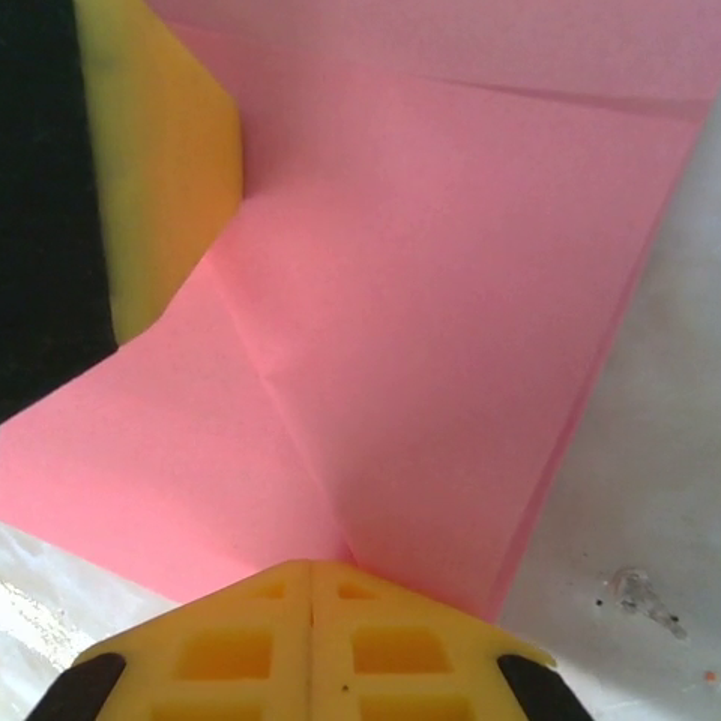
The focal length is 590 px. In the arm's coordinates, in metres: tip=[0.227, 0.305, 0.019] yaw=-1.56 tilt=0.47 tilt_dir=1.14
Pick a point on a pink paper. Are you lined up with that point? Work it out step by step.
Pink paper: at (616, 48)
Spot straight below the gripper: (333, 565)
Error right in the image ≈ 0.035 m
Error up in the image ≈ 0.076 m
Image right, in the arm's axes = (cos(yaw), sin(yaw)) = (cos(-1.56), sin(-1.56)) = (0.011, -1.000)
Image up, in the arm's axes = (-sin(yaw), cos(yaw)) = (1.000, 0.011)
Move = error right × image right + error up × image up = 0.035 × (0.011, -1.000) + 0.076 × (1.000, 0.011) = (0.076, -0.034) m
Goal = tip + move = (0.227, 0.305) + (0.076, -0.034) = (0.303, 0.271) m
Length of the move = √(0.076² + (-0.034)²) = 0.083 m
Lined up (within 0.02 m)? 0.083 ≥ 0.02, so no
